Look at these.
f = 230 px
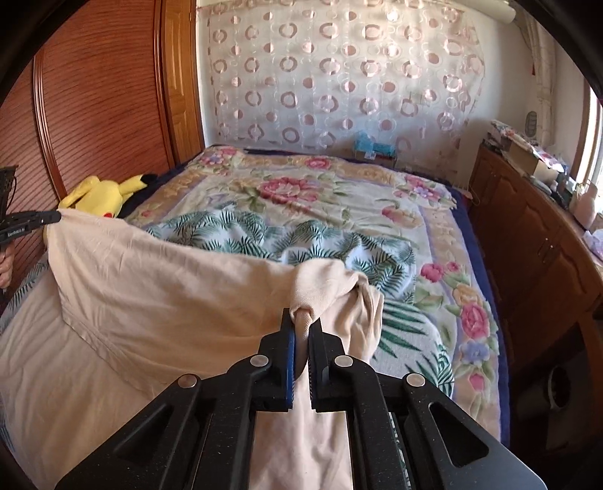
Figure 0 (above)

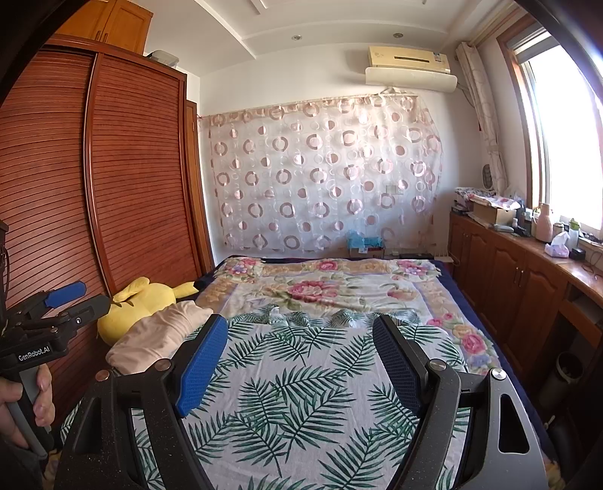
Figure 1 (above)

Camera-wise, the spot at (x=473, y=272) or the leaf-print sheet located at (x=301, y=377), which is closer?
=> leaf-print sheet located at (x=301, y=377)
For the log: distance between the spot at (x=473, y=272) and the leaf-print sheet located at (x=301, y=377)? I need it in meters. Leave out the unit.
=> 1.72
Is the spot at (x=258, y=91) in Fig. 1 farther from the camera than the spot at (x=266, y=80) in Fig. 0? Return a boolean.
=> True
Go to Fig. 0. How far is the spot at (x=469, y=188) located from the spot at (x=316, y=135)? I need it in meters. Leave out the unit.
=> 1.34
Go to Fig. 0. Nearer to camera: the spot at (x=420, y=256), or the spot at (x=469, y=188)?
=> spot at (x=420, y=256)
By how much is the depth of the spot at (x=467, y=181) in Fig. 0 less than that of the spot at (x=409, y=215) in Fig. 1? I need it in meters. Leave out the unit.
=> 0.50
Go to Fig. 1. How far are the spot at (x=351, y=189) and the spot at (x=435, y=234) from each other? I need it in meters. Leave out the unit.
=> 0.93
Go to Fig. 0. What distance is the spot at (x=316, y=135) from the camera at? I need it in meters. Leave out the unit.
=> 1.71
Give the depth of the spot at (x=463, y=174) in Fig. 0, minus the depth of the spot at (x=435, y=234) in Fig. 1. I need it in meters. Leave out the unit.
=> -0.53
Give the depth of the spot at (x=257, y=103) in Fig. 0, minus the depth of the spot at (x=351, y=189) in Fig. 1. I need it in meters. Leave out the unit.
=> -0.40
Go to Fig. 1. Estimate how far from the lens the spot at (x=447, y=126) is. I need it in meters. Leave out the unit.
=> 1.62
